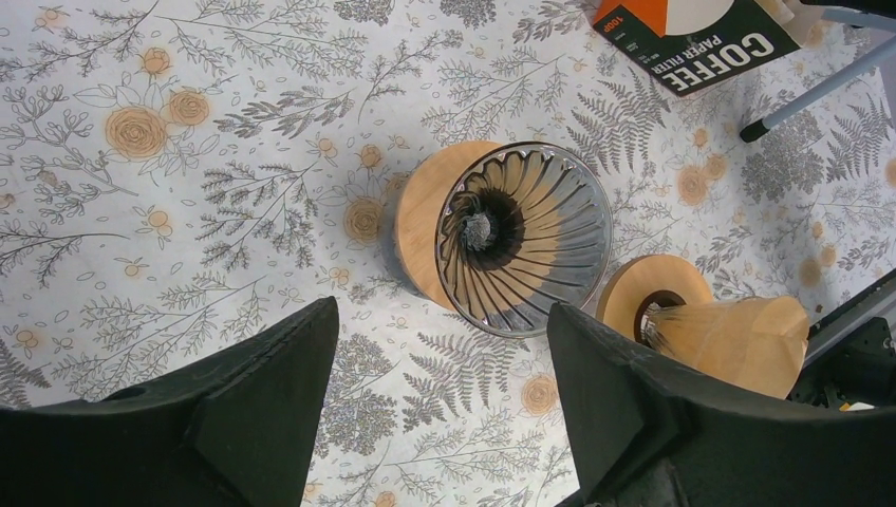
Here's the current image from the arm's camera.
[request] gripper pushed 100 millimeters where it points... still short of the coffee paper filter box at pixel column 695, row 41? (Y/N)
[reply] Y.
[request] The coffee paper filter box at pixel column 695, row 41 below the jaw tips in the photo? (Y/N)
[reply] N.
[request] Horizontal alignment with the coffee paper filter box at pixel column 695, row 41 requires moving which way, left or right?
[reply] That's right.
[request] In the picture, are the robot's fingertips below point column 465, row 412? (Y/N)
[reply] N.
